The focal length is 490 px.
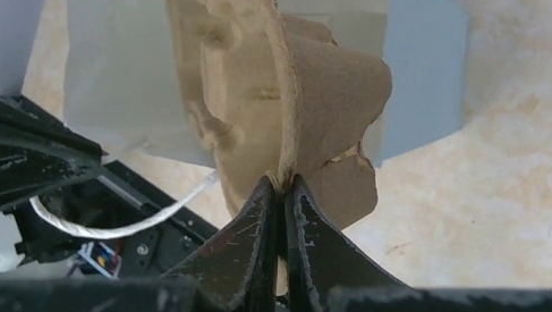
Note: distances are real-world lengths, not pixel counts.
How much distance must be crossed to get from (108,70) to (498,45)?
1.121 feet

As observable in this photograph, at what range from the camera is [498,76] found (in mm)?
438

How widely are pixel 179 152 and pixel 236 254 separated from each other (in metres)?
0.19

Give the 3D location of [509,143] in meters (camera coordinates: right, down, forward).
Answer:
(0.214, -0.012, 0.439)

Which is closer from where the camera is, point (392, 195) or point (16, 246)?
point (392, 195)

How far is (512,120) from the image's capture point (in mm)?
436

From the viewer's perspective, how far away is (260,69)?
0.619ft

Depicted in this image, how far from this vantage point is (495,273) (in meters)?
0.46

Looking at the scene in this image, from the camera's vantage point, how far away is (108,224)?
0.67m

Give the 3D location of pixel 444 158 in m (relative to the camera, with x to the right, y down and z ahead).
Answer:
(0.164, 0.002, 0.470)

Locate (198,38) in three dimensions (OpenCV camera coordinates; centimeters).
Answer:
(-3.3, -5.1, 21.0)

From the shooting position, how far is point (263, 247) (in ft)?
0.30

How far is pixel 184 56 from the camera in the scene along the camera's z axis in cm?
22.0

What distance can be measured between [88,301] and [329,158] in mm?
131

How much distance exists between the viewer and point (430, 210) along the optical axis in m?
0.48

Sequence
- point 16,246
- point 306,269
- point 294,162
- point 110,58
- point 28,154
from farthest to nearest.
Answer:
point 16,246 > point 110,58 > point 28,154 > point 294,162 > point 306,269

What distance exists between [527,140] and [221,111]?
0.33 metres

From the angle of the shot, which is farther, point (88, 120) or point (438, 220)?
point (438, 220)

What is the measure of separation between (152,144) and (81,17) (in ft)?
0.27

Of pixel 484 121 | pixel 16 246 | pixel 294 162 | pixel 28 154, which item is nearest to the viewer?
pixel 294 162

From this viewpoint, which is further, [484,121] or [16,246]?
[16,246]

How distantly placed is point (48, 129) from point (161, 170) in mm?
416

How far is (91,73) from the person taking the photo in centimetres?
28.0
